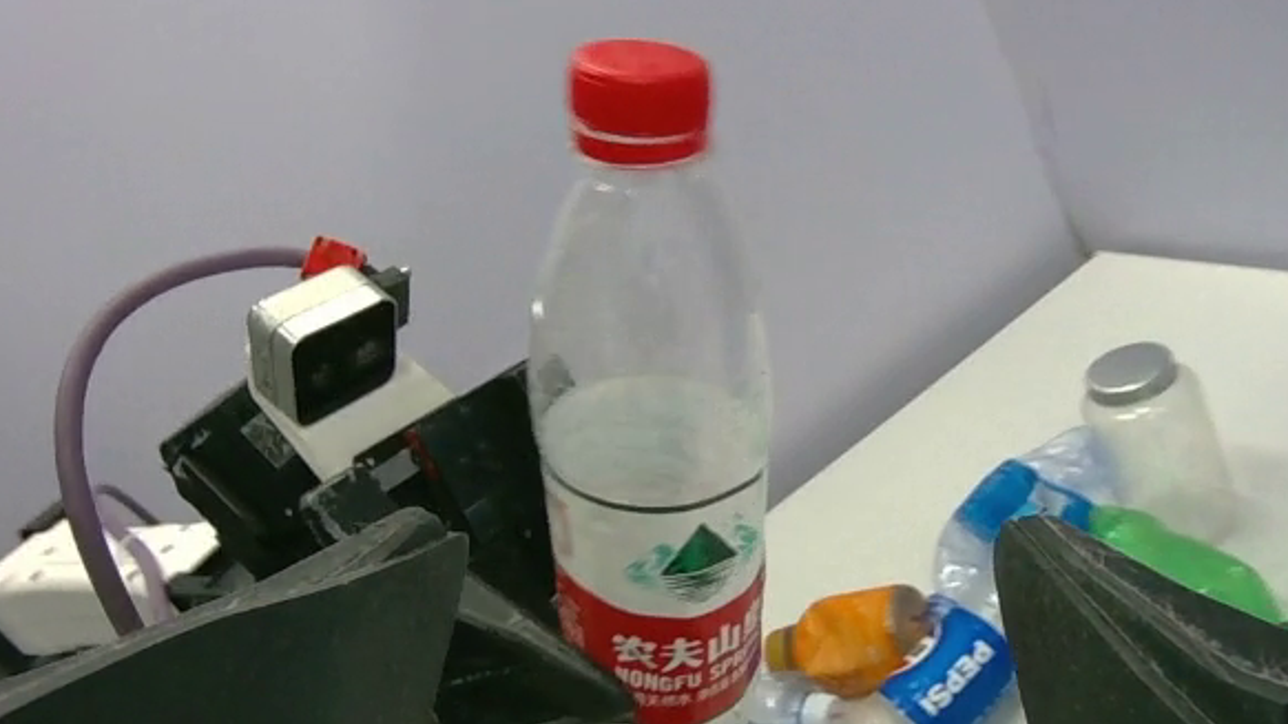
If you rotated the image a half turn, which side of the cap at [638, 80] would the orange bottle at [859, 629] be on, left or right? Answer: Left
If the arm slides the cap at [638, 80] to the right in the image, does that move it toward or away from the orange bottle at [859, 629]? Answer: Toward
Relative to the cap at [638, 80], does the orange bottle at [859, 629] belong to the background or the foreground of the shot? Answer: The background
Scrolling through this picture from its upper end, which of the cap at [638, 80] or the orange bottle at [859, 629] do you come across first? Answer: The cap
